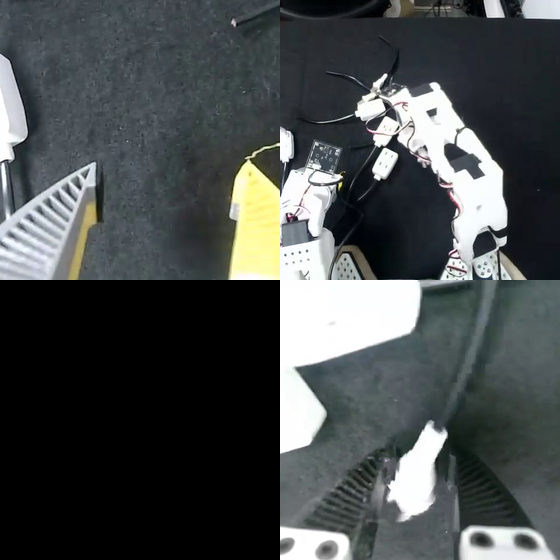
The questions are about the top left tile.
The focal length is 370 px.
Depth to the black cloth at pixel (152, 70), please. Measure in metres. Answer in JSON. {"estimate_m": 0.163}
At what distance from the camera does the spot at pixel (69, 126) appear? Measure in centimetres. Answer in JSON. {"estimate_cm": 17.0}
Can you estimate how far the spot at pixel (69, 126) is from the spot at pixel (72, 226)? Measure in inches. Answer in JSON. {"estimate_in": 3.0}
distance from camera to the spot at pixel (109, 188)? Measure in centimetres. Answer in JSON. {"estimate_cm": 15.9}
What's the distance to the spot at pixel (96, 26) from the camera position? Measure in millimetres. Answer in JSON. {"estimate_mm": 175}
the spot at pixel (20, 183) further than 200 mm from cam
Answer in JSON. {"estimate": false}
